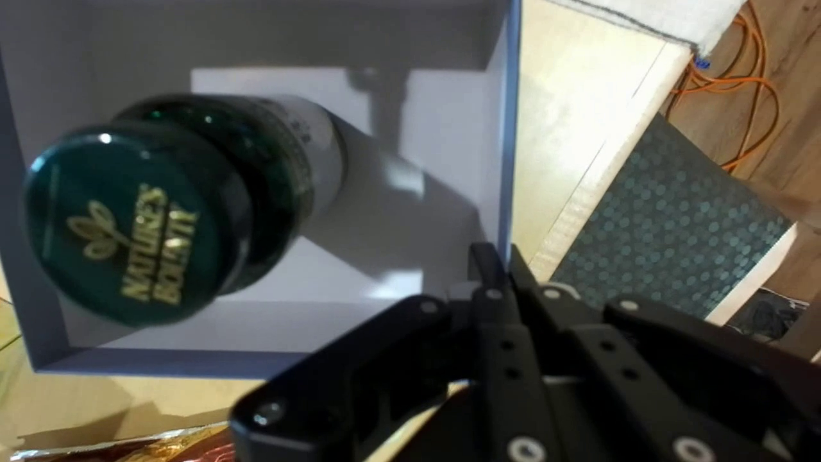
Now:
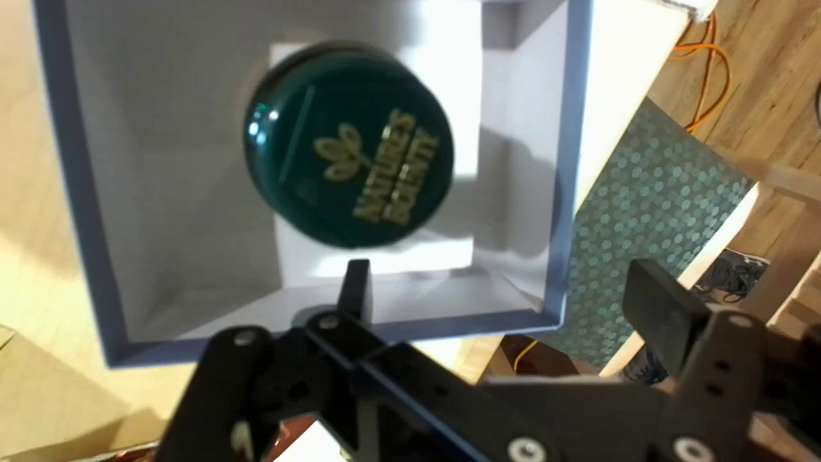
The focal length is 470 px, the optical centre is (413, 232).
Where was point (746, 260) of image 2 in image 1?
[792, 305]
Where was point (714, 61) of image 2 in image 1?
[763, 95]
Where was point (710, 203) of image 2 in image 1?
[741, 242]
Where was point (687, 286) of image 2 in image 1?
[718, 324]
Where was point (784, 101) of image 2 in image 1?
out of view
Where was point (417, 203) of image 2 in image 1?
moved
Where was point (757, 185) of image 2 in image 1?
[795, 225]
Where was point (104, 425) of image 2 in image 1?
[110, 415]
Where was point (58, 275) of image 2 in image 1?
hidden
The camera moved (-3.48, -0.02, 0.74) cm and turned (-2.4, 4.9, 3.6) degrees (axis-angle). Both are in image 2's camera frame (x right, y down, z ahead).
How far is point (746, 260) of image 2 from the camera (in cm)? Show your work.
In image 1: (792, 305)
Lens distortion: small
Corrected for the turn = (792, 305) rotated by (2.4, -4.9, -3.6) degrees = (731, 260)
Disparity in x = 731 - 746 = -15 px
Pixels from centre = 731 - 413 = 318 px
Depth = (focal length * move right - pixels from centre * move ahead) / disparity = (470 * (-3.48) - 318 * 0.74) / (-15) = (-1635.6 - 235.32) / (-15) = -1870.92 / (-15) = 124.7 cm
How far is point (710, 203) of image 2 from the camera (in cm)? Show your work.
In image 1: (741, 242)
Lens distortion: small
Corrected for the turn = (741, 242) rotated by (2.4, -4.9, -3.6) degrees = (684, 204)
Disparity in x = 684 - 710 = -26 px
Pixels from centre = 684 - 413 = 271 px
Depth = (focal length * move right - pixels from centre * move ahead) / disparity = (470 * (-3.48) - 271 * 0.74) / (-26) = (-1635.6 - 200.54) / (-26) = -1836.14 / (-26) = 70.6 cm
